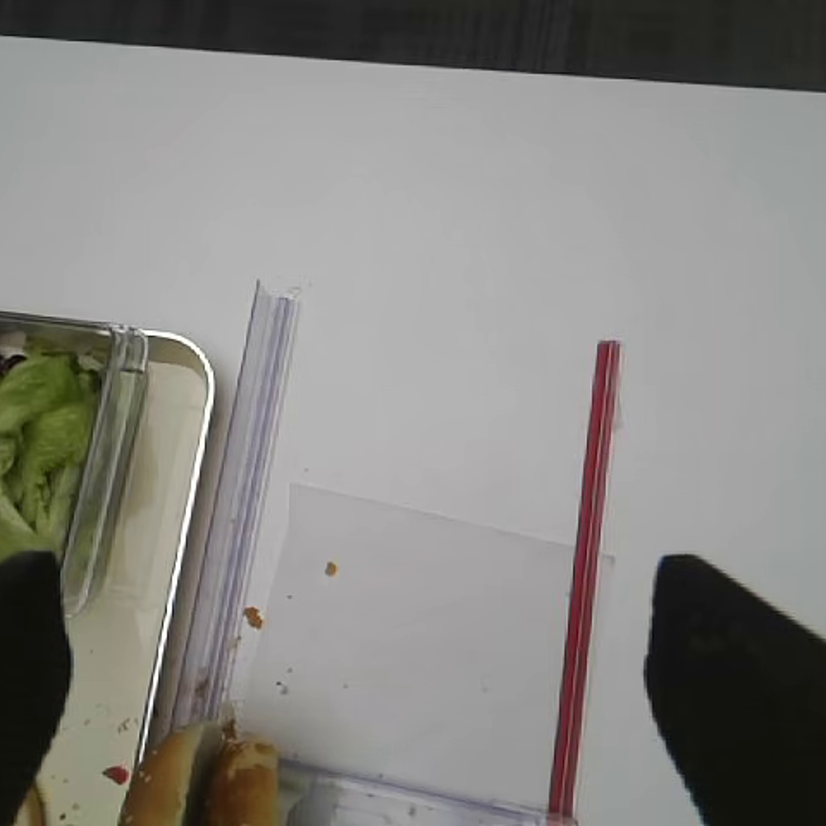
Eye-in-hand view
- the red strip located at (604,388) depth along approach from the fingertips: 28 centimeters.
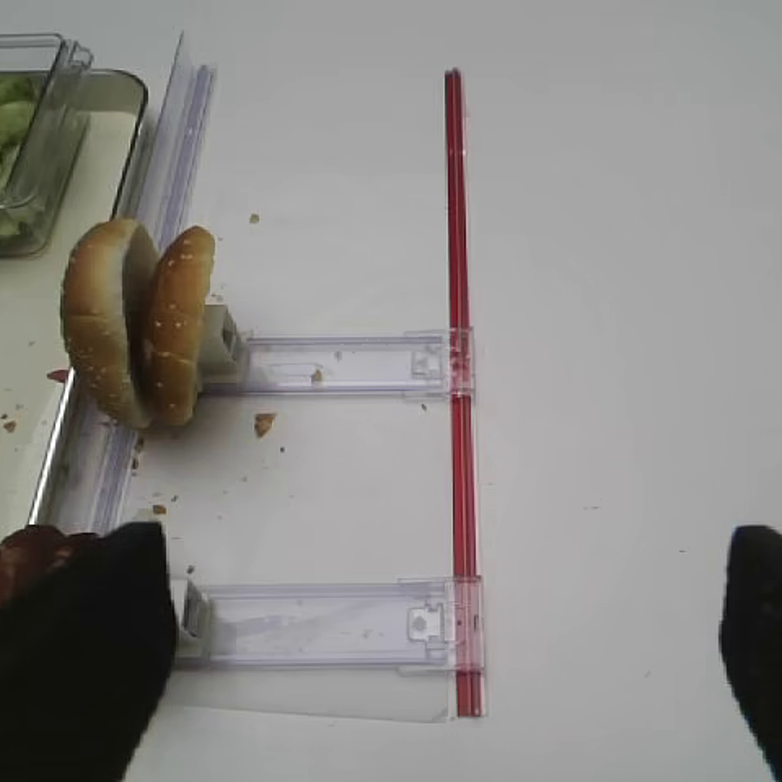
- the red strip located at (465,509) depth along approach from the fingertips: 22 centimeters.
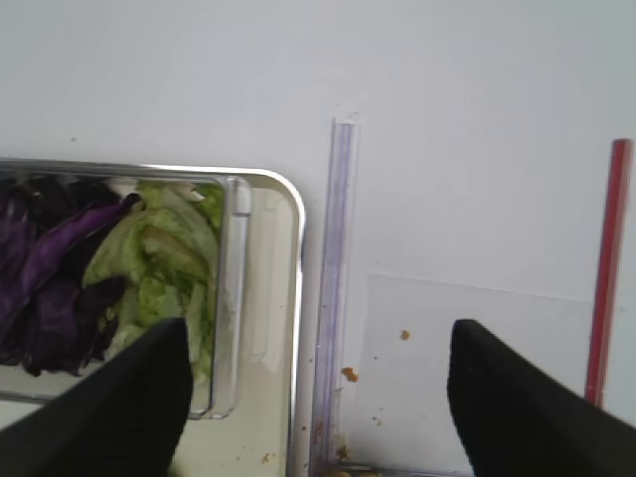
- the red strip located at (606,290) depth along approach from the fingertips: 16 centimeters.
